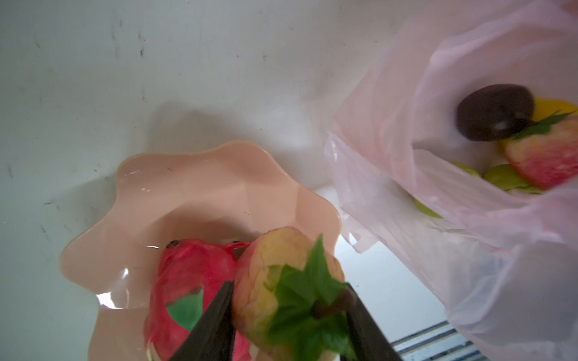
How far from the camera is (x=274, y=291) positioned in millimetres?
67

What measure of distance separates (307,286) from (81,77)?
29.2 cm

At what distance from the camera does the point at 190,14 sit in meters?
0.210

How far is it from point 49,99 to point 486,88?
1.529 feet

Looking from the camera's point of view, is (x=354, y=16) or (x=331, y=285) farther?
(x=354, y=16)

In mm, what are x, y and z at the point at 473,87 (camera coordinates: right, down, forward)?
(227, -106, 246)

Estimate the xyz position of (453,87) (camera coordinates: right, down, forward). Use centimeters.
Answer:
(20.1, -10.4, 24.4)

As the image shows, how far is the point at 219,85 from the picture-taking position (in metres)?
0.221

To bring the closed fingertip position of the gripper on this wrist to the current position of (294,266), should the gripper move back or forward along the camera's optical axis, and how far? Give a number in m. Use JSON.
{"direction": "back", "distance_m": 0.024}

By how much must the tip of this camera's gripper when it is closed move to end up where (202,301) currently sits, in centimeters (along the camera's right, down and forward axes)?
(-6.2, 3.2, 5.1)

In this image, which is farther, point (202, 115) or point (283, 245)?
point (202, 115)

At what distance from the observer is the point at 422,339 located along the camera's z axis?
0.964 ft

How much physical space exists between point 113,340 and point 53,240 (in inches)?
5.11

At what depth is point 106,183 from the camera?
0.222 metres

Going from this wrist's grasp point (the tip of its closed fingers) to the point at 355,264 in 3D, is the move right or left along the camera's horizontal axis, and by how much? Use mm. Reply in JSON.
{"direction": "right", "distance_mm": 89}

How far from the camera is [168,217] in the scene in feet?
0.743

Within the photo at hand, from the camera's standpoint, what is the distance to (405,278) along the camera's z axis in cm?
27.7

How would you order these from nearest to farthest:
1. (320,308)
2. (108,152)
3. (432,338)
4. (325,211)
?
(320,308) < (325,211) < (108,152) < (432,338)

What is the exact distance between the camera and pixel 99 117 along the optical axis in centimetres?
21.4

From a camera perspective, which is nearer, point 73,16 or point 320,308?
point 320,308

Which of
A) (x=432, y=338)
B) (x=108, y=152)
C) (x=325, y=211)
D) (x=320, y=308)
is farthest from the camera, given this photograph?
(x=432, y=338)

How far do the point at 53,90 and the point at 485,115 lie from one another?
45.5 cm

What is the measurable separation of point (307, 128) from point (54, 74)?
0.874ft

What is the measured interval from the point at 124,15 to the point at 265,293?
0.284 m

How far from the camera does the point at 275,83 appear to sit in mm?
226

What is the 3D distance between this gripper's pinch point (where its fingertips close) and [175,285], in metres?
0.104

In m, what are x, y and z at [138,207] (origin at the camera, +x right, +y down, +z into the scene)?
(-0.149, 0.026, 0.201)
